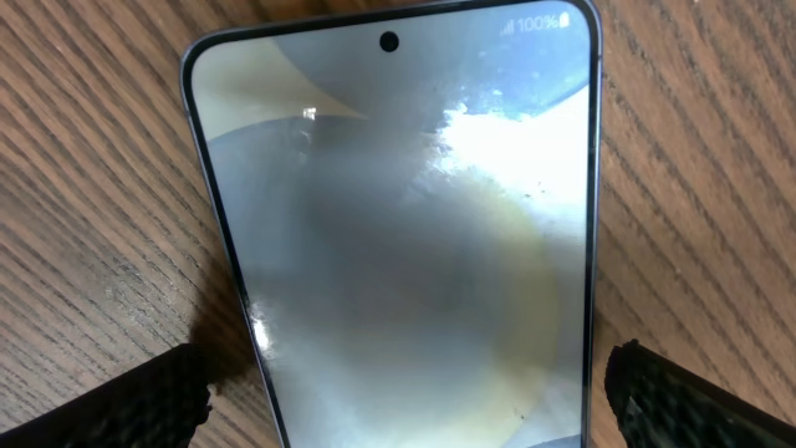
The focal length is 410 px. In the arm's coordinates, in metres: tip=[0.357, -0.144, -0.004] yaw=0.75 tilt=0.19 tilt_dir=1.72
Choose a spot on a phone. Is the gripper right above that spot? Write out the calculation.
Phone: at (396, 125)
Spot straight below the gripper: (393, 360)
Offset right in the image ≈ 0.000 m
Offset up in the image ≈ 0.056 m
Image right, in the arm's axes = (cos(yaw), sin(yaw)) = (cos(0.75), sin(0.75)) = (0.732, 0.682)
Image up, in the arm's axes = (-sin(yaw), cos(yaw)) = (-0.682, 0.732)
Move = offset right * image right + offset up * image up = 0.000 * (0.732, 0.682) + 0.056 * (-0.682, 0.732) = (-0.038, 0.041) m
Target = tip + move = (0.357, -0.144) + (-0.038, 0.041) = (0.319, -0.103) m
Length of the move = sqrt((-0.038)^2 + 0.041^2) = 0.056 m
Lined up (within 0.02 m)? 0.056 >= 0.02, so no
